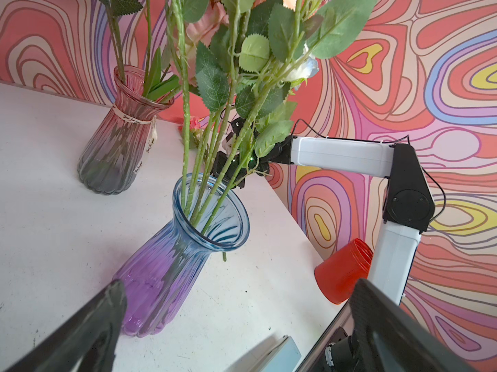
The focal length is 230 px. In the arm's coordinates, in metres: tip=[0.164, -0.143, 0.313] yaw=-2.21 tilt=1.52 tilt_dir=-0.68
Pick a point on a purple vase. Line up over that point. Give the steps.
Purple vase: at (159, 274)
Spot straight below the gripper: below the picture
Gap right in the picture ≈ 0.017 m
Gap up in the picture ≈ 0.123 m
Picture right, in the arm's axes = (cos(yaw), sin(yaw)) = (cos(-2.21), sin(-2.21)) = (-0.597, -0.803)
Picture up, in the arm's axes = (-sin(yaw), cos(yaw)) = (0.803, -0.597)
Move = gap right × picture right + gap up × picture up = 0.017 × (-0.597, -0.803) + 0.123 × (0.803, -0.597) = (0.089, -0.087) m
Target = tip + move = (0.164, -0.143) + (0.089, -0.087) = (0.253, -0.230) m
Length of the move = √(0.089² + (-0.087)²) = 0.124 m
Lined up already (within 0.02 m)? 0.124 ≥ 0.02, so no
